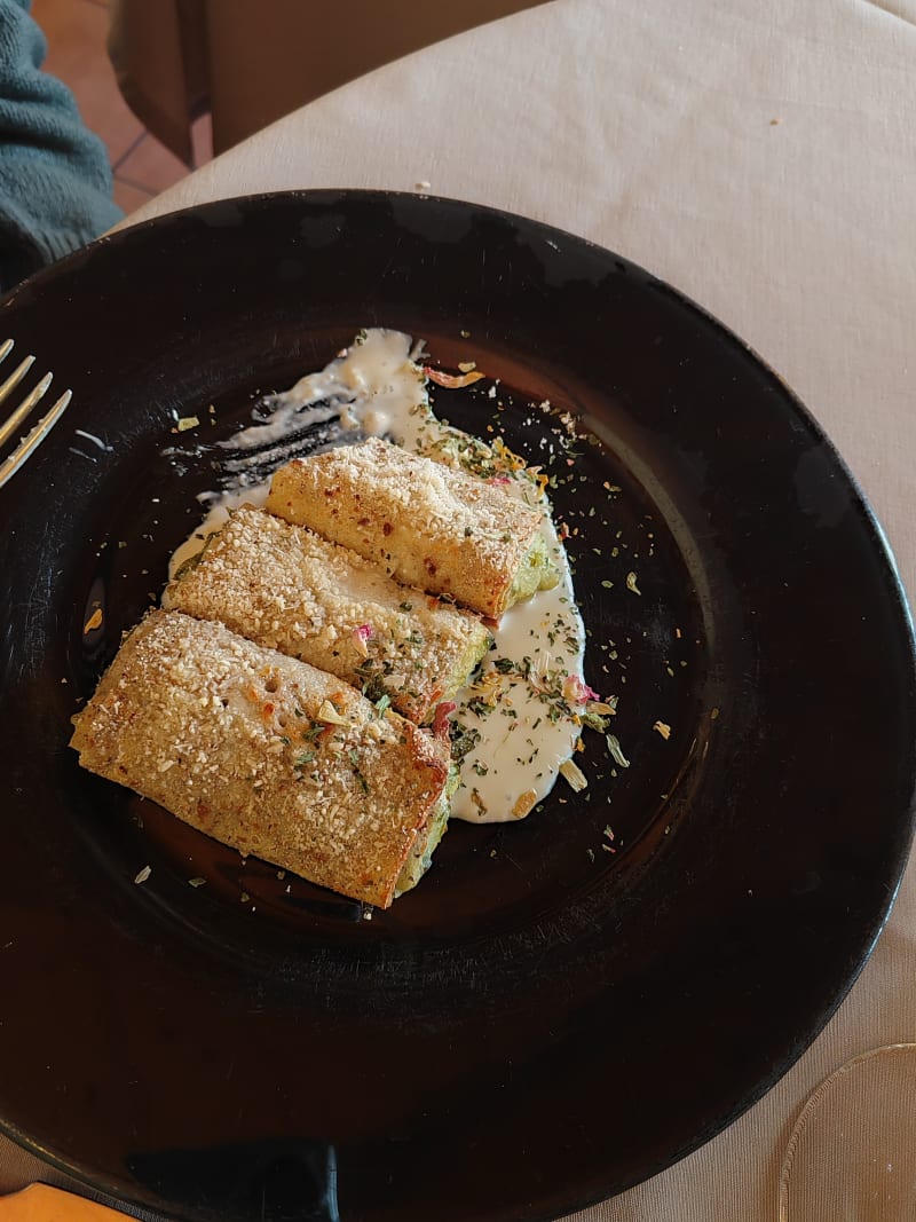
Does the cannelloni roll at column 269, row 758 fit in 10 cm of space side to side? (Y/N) Y
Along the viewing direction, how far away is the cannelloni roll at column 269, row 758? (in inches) Somewhere near 14.9 in.
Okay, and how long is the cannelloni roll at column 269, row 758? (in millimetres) Maybe 108 mm.
